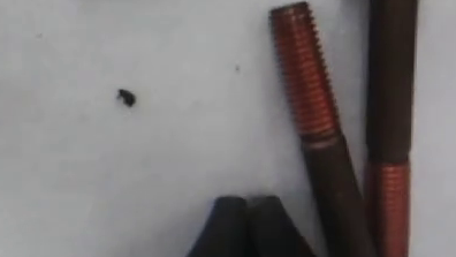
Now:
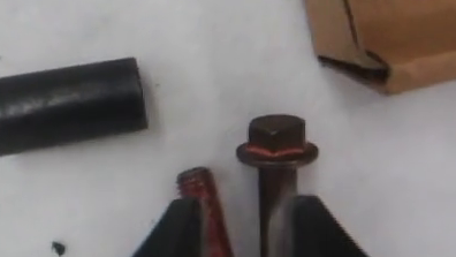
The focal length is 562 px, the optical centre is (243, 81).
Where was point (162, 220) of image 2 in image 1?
on the gripper
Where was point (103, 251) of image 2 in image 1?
[178, 104]
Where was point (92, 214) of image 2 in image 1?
[166, 58]
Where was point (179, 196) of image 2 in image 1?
[272, 36]
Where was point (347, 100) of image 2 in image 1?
out of view
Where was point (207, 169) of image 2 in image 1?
[307, 4]
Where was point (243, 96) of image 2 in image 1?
out of view
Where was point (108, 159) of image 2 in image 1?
out of view
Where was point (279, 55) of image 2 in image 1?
out of view
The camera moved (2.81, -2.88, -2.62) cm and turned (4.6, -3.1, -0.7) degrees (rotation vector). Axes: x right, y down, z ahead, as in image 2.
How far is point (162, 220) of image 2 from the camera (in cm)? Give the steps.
Match in image 1: it moves with the camera, so can't triangulate
Depth by eye ≈ 10.3 cm
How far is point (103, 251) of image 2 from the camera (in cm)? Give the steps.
Match in image 1: (178, 104)
Lens distortion: small
With the camera's turn undone = (178, 104) rotated by (-4.6, 3.1, 0.7) degrees = (208, 149)
Shift in x = 208 - 103 = 105 px
Pixels from centre = 208 - 243 = -35 px
Depth = (focal length · move right - pixels from centre · move ahead) / shift = (562 · 2.81 - (-35) · (-2.62)) / 105 = (1579.22 - 91.7) / 105 = 1487.52 / 105 = 14.2 cm
